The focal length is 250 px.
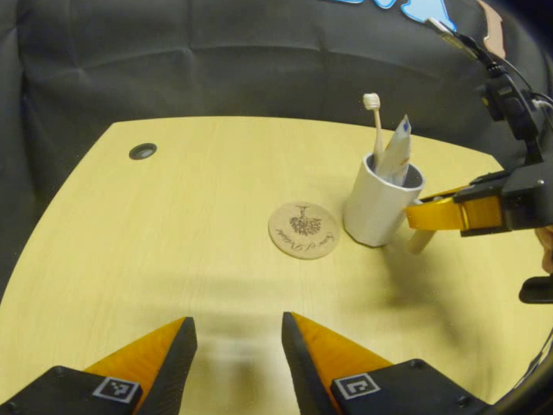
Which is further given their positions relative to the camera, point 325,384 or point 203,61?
point 203,61

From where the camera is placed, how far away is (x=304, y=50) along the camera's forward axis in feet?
1.51

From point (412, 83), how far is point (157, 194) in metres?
0.69

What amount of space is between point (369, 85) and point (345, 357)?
0.64 m

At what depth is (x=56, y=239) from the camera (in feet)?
0.87

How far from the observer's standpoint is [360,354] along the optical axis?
0.09 meters

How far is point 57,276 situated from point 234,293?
0.25 m

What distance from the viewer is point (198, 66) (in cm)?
46.5

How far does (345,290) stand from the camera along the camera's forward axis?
288 mm

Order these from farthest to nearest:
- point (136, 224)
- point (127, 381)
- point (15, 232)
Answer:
point (15, 232), point (136, 224), point (127, 381)

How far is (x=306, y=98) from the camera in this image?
21.87 inches

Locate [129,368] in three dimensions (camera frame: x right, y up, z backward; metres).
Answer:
(-0.055, -0.075, -0.067)

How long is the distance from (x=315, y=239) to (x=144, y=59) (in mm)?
570

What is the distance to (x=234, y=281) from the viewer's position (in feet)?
0.93

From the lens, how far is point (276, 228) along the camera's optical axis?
336 millimetres

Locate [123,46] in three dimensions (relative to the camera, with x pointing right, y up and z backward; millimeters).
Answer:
(-327, 442, -380)

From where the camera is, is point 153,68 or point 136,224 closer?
point 136,224
